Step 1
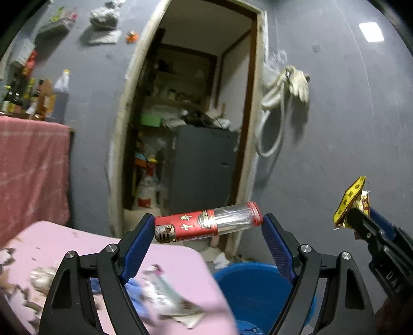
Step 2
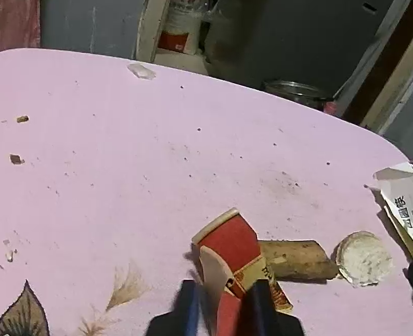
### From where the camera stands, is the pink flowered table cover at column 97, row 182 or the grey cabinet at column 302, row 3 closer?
The pink flowered table cover.

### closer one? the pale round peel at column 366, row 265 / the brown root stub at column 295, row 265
The brown root stub.

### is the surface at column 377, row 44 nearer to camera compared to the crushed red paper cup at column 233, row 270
No.

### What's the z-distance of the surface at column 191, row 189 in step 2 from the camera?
16.8 cm.

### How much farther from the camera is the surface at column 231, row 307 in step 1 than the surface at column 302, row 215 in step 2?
19.8 cm.

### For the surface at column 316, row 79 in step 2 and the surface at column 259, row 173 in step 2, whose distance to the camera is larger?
The surface at column 316, row 79 in step 2.

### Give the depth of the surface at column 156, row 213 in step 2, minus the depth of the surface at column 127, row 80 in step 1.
-43.2 cm.

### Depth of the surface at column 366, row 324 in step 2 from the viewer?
12.9 cm.

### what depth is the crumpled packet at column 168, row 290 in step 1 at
17.6 cm.

